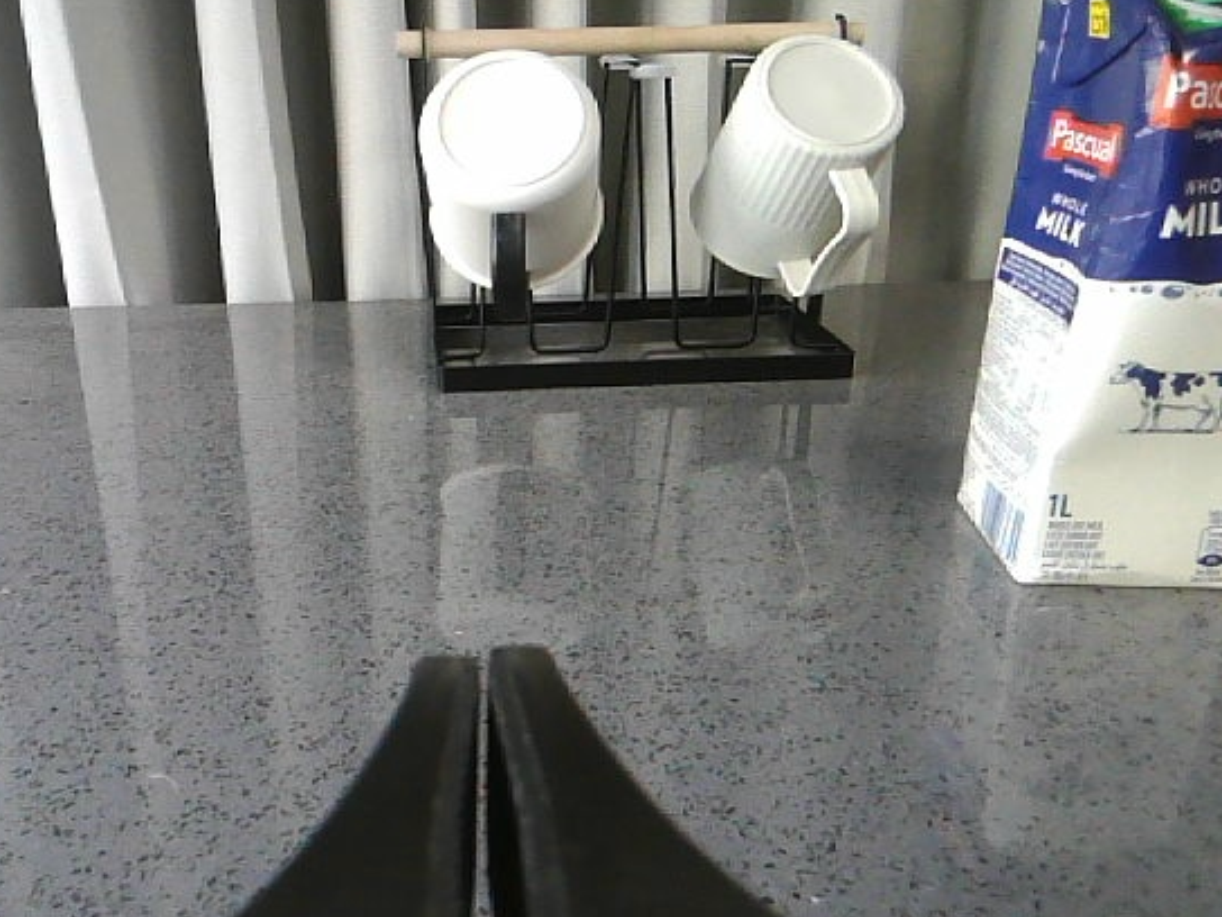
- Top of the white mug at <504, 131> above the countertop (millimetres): 159
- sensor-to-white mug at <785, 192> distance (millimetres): 531
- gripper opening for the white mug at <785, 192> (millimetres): 84
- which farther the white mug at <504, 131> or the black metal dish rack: black metal dish rack
